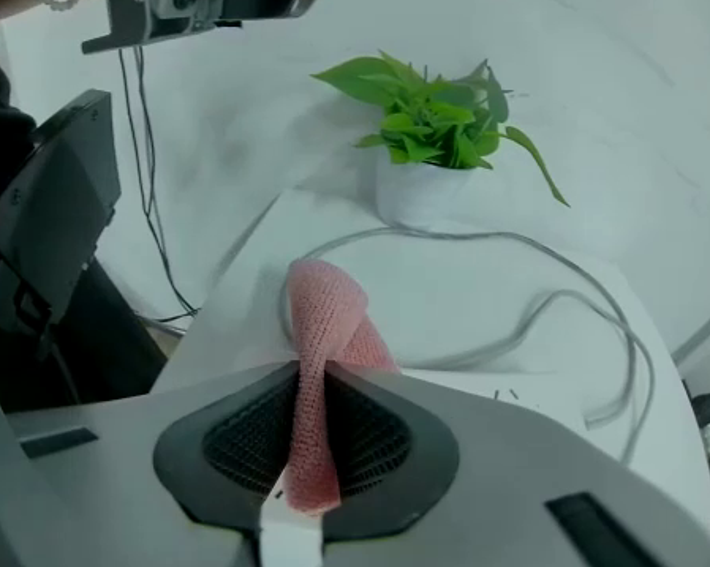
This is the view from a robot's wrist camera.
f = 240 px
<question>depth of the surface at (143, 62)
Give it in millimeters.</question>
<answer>182mm.</answer>
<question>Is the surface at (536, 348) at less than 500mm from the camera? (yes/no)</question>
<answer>Yes.</answer>
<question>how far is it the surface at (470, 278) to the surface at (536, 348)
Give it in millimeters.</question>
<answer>95mm.</answer>
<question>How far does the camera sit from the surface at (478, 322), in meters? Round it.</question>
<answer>0.21m.</answer>
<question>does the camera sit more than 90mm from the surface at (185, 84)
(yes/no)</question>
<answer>Yes.</answer>
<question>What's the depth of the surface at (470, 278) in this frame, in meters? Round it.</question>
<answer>0.25m.</answer>
